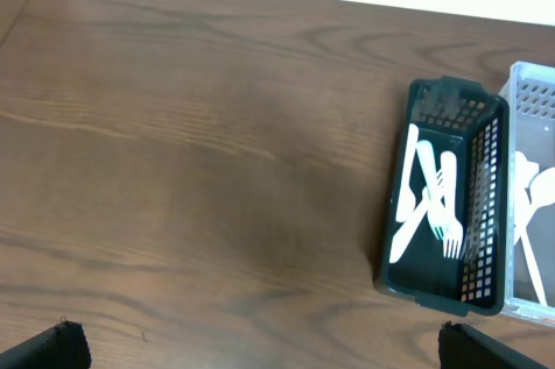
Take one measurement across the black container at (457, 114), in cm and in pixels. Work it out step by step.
True span: about 12.9 cm
Opposite edges: (392, 185), (507, 205)
Apparent span = sqrt((507 - 392)^2 + (205 - 185)^2) = 117 px
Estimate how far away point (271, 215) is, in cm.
52.3
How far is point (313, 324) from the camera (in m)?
0.47
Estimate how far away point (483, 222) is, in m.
0.46
